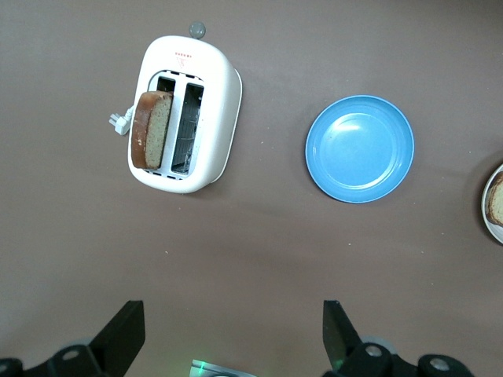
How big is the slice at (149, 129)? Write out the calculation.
Actual size ≈ 10.1 cm
Opposite edges: (142, 168), (156, 91)
Apparent size = √((156 − 142)² + (168 − 91)²) = 78 px
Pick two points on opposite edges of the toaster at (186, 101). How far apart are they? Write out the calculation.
Actual size ≈ 21.6 cm
Opposite edges: (168, 190), (200, 40)
Apparent size = √((200 − 168)² + (190 − 40)²) = 153 px
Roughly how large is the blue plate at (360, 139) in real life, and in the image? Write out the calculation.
Actual size ≈ 19.8 cm
Opposite edges: (359, 95), (359, 203)
Apparent size = 203 − 95 = 108 px
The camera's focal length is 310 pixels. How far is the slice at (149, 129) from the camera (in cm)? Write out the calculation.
Distance from the camera = focal length × actual size ÷ apparent size = 310 × 10.1 ÷ 78 = 40.1 cm
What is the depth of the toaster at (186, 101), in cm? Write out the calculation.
Distance from the camera = focal length × actual size ÷ apparent size = 310 × 21.6 ÷ 153 = 43.8 cm
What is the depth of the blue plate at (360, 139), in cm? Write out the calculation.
Distance from the camera = focal length × actual size ÷ apparent size = 310 × 19.8 ÷ 108 = 56.8 cm
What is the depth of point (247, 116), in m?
0.58
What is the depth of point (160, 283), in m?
0.66
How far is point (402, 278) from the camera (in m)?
0.62
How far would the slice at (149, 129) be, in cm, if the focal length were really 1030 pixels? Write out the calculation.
Distance from the camera = focal length × actual size ÷ apparent size = 1030 × 10.1 ÷ 78 = 133.4 cm
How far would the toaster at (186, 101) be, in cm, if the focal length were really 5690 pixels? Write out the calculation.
Distance from the camera = focal length × actual size ÷ apparent size = 5690 × 21.6 ÷ 153 = 803.3 cm
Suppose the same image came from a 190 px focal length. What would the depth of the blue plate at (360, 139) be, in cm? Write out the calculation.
Distance from the camera = focal length × actual size ÷ apparent size = 190 × 19.8 ÷ 108 = 34.8 cm
